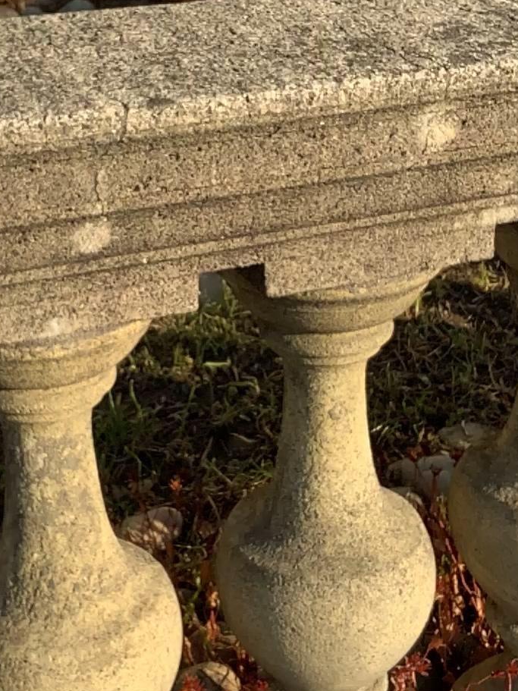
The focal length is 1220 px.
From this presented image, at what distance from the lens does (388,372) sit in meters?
2.06

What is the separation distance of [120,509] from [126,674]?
2.33 ft

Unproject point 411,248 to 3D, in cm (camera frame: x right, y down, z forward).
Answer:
(12, -8, 95)

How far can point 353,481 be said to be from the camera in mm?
1120

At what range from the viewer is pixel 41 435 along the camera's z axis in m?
0.95

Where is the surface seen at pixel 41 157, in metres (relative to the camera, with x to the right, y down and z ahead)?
(-0.13, -0.11, 0.72)

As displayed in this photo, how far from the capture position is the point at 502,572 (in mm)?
1198

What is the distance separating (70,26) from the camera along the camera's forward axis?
2.68ft

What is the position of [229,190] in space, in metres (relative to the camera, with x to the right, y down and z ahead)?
(-0.02, -0.10, 0.81)

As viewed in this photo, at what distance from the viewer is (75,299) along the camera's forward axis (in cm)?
85

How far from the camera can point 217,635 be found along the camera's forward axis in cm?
132

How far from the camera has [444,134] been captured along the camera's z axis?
835 millimetres

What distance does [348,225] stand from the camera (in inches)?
35.3
